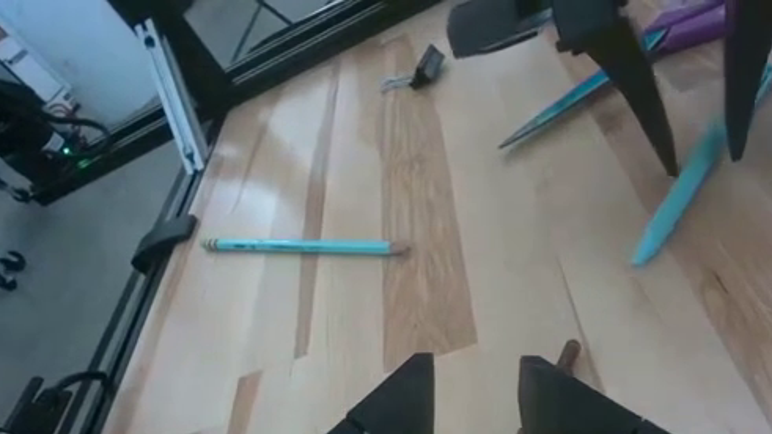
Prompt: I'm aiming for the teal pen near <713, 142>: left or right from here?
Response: right

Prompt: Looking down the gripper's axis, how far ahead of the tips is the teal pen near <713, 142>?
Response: 0.150 m

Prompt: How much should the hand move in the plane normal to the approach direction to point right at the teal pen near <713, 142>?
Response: 0.121 m to the right and 0.036 m up

